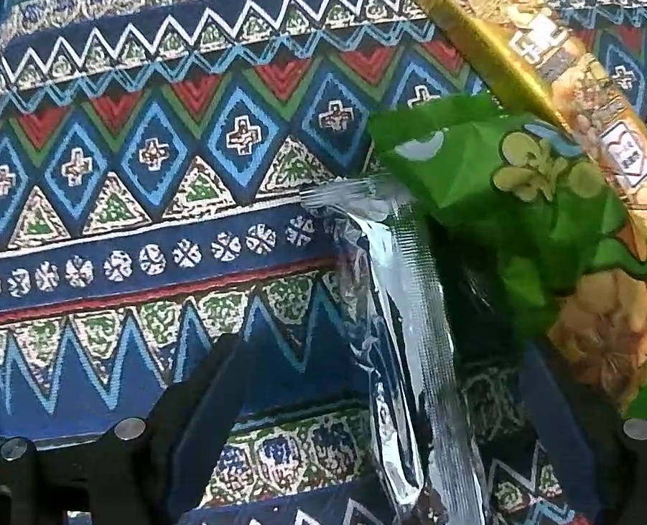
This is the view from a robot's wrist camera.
What's the depth to the long gold snack pack at (528, 55) (inches)? Reply in plain English.
The distance between the lens and the long gold snack pack at (528, 55) is 5.3 inches.
Next, the distance between the counter at (169, 141) and the long gold snack pack at (528, 55). Measure in inches. Reply in plain English.
The actual distance between the counter at (169, 141) and the long gold snack pack at (528, 55) is close to 5.5 inches.
In this picture, how far from the camera is the counter at (169, 141) (inches)? Reply in plain English.
From where the picture was taken, the counter at (169, 141) is about 6.3 inches away.
Between the surface at (581, 394) and the green snack bag at (521, 227), what's closest to the camera? Reply in plain English.
From the camera's viewpoint, the closer of the surface at (581, 394) and the green snack bag at (521, 227) is the surface at (581, 394).
